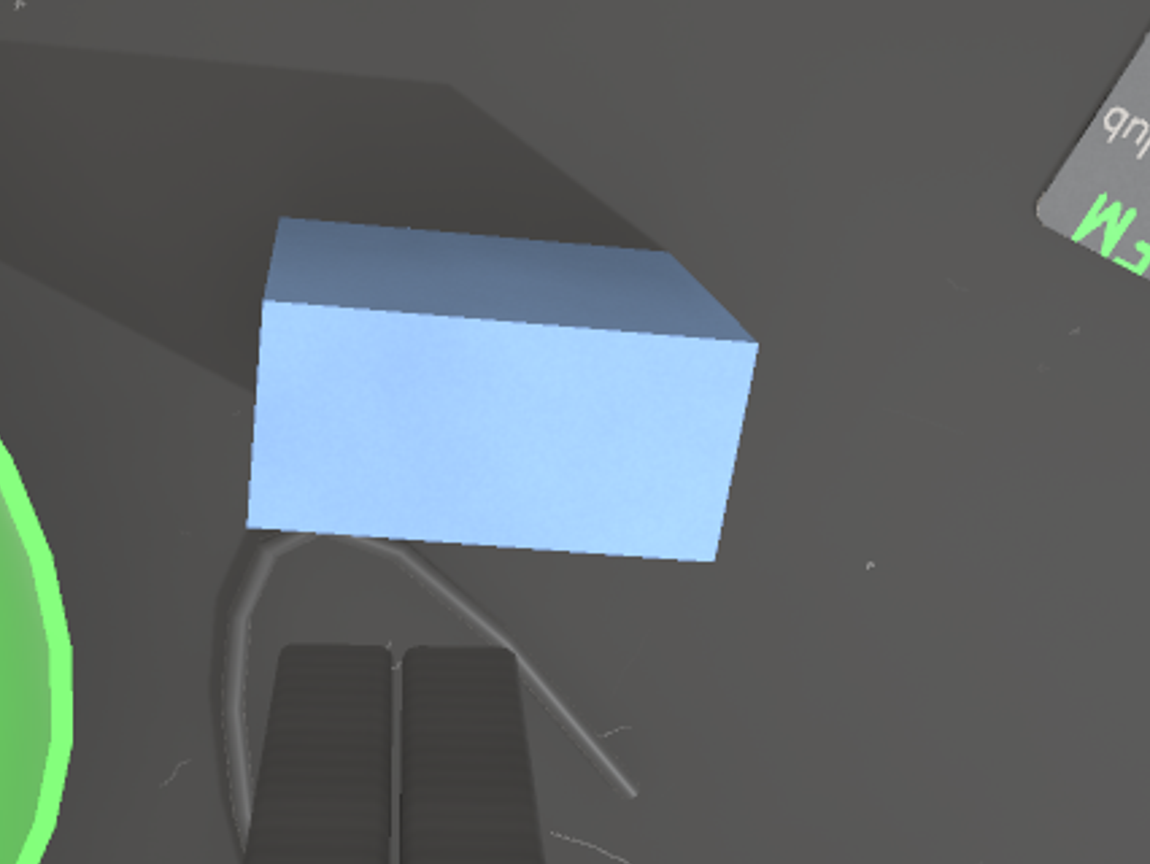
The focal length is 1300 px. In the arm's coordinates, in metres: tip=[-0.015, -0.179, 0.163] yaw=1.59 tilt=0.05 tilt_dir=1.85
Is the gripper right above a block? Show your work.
Block: at (495, 392)
Spot straight below the gripper: (375, 427)
Error right in the picture ~ 0.015 m
Error up in the picture ~ 0.005 m
Picture right, in the arm's axes = (cos(yaw), sin(yaw)) = (cos(1.59), sin(1.59)) = (-0.019, 1.000)
Picture up, in the arm's axes = (-sin(yaw), cos(yaw)) = (-1.000, -0.019)
Move = error right * picture right + error up * picture up = 0.015 * (-0.019, 1.000) + 0.005 * (-1.000, -0.019) = (-0.005, 0.015) m
New position = tip + move = (-0.015, -0.179) + (-0.005, 0.015) = (-0.020, -0.164) m
Distance to move = sqrt((-0.005)**2 + 0.015**2) = 0.016 m
Lined up (within 0.02 m)? 0.016 < 0.02, so yes
